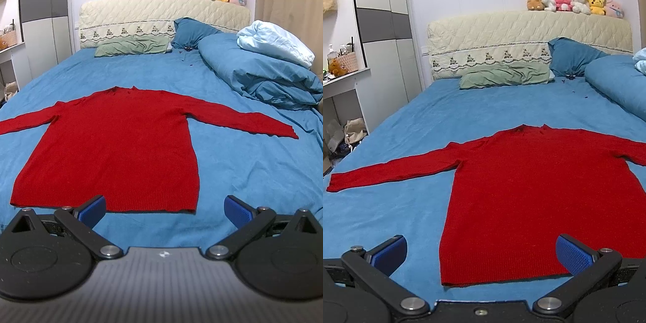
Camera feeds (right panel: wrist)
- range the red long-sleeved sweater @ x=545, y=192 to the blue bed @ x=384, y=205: 36.9 centimetres.
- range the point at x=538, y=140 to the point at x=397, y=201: 45.1 centimetres.
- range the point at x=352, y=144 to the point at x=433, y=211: 107.1 centimetres.
